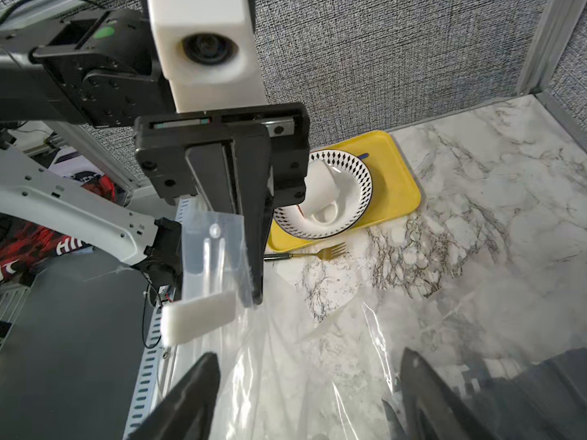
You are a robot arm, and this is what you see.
Pixel <564, 314> lies at roughly 35.5 centimeters from the camera.
Comparing how far pixel <507, 155> and pixel <509, 346> are from the camera, the nearer is pixel <509, 346>.
Along the camera's viewing axis, pixel <537, 23> is 49.8 centimeters out.
Of pixel <3, 396> and pixel <121, 196>, the more distant from the viewpoint is pixel <121, 196>.
Seen from the camera, pixel <279, 134> lies at a depth of 17.5 centimeters.
The direct distance between pixel <509, 346> and pixel <507, 155> works out to 33.3 centimeters.
